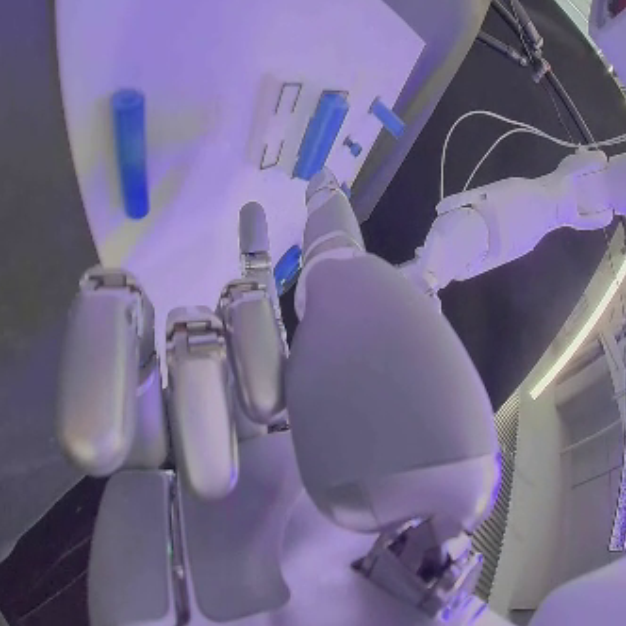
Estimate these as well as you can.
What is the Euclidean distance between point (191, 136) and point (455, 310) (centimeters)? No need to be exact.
Best guess: 109 cm.
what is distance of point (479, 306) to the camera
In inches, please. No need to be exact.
Roughly 36 in from the viewpoint.
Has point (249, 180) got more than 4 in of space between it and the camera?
Yes.
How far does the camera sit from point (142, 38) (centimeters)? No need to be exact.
Maybe 6 cm.
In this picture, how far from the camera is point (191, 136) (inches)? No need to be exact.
It's 4 in away.
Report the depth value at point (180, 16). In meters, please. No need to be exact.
Somewhere near 0.06 m.
